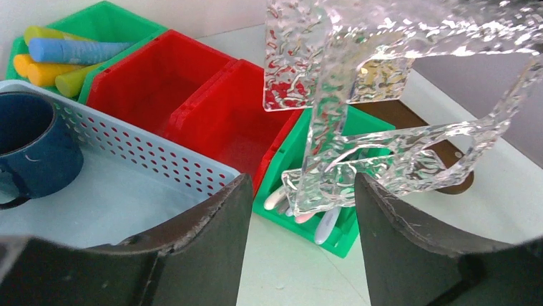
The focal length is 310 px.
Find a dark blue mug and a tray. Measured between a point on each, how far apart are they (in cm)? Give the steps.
Dark blue mug: at (41, 153), depth ≈ 30.0 cm
Tray: at (144, 178), depth ≈ 37.9 cm
Offset across the image ≈ 7.0 cm
Depth offset = 37.9 − 30.0 = 7.9 cm
Distance = √(offset across the image² + depth offset²) = √(7.0² + 7.9²) = 10.6 cm
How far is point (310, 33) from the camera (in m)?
0.149
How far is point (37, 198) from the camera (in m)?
0.336
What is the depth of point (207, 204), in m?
0.103
